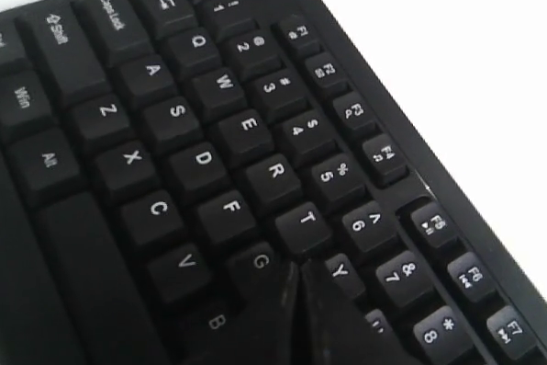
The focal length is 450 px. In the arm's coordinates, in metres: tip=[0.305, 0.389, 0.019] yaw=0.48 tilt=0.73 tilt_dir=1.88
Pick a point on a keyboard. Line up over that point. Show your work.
Keyboard: at (196, 135)
Spot straight below the gripper: (294, 320)
Error right in the image ~ -0.032 m
Error up in the image ~ 0.058 m
Image right, in the arm's axes = (cos(yaw), sin(yaw)) = (cos(0.48), sin(0.48)) = (0.887, 0.462)
Image up, in the arm's axes = (-sin(yaw), cos(yaw)) = (-0.462, 0.887)
Move = error right * image right + error up * image up = -0.032 * (0.887, 0.462) + 0.058 * (-0.462, 0.887) = (-0.055, 0.037) m
New position = tip + move = (0.305, 0.389) + (-0.055, 0.037) = (0.250, 0.426) m
Length of the move = sqrt((-0.055)**2 + 0.037**2) = 0.066 m
Lined up to begin with (within 0.02 m)? 0.066 >= 0.02, so no
